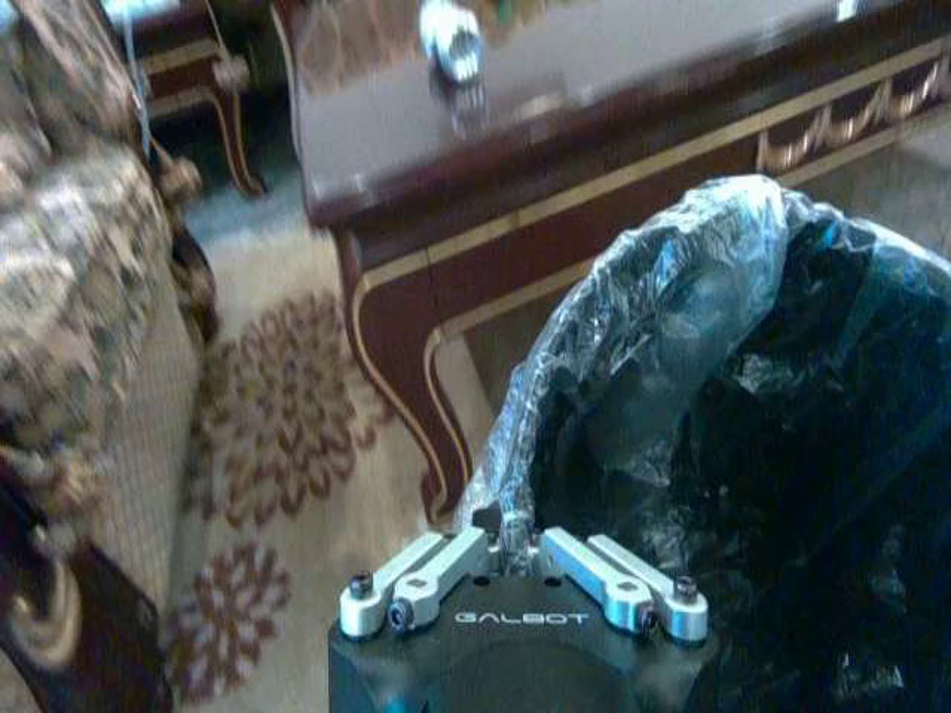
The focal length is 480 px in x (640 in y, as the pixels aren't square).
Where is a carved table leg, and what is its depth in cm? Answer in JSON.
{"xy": [391, 315], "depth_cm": 64.2}
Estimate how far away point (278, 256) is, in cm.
154.7
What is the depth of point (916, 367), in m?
0.207
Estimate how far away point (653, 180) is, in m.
0.675
